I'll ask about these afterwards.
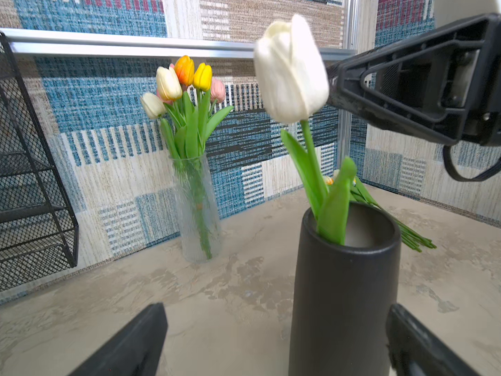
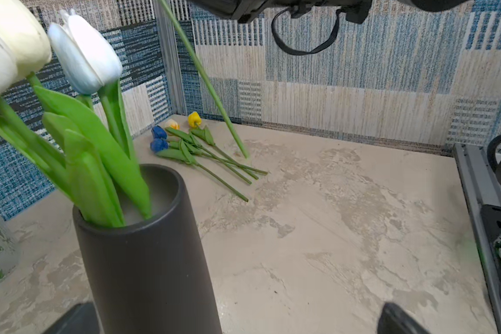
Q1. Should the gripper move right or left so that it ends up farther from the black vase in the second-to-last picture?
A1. Left.

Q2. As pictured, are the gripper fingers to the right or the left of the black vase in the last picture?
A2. Right.

